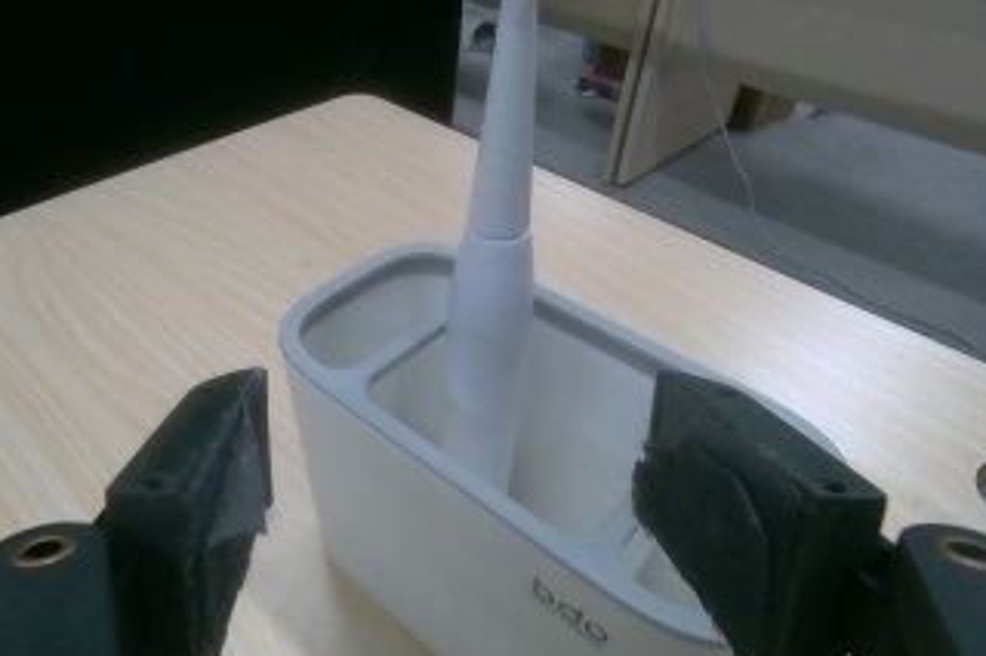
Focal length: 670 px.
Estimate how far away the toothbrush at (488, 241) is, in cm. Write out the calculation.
Actual size ≈ 1.7 cm
Edge pixels: (463, 238), (530, 246)
Apparent size = √((530 − 463)² + (246 − 238)²) = 67 px
Depth = focal length × actual size / apparent size = 670 × 1.7 / 67 = 17.0 cm
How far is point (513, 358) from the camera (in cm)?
19.1
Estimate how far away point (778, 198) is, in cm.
176.7
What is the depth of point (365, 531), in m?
0.221
